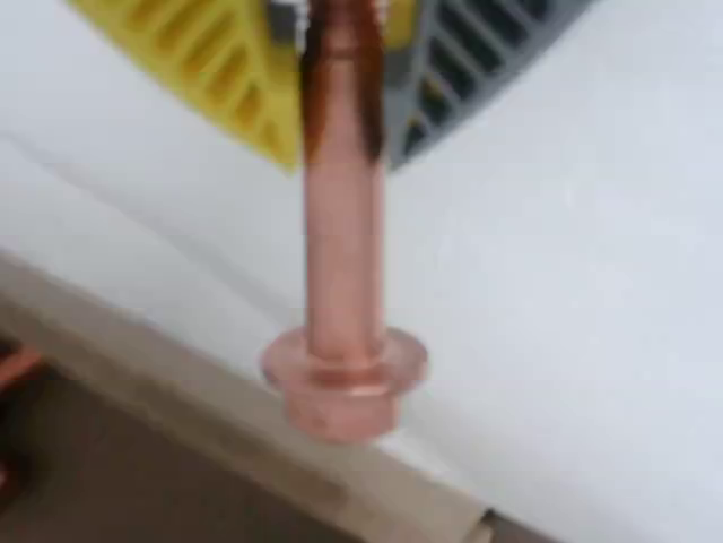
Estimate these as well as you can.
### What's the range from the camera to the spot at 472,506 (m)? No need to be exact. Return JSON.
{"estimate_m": 0.22}

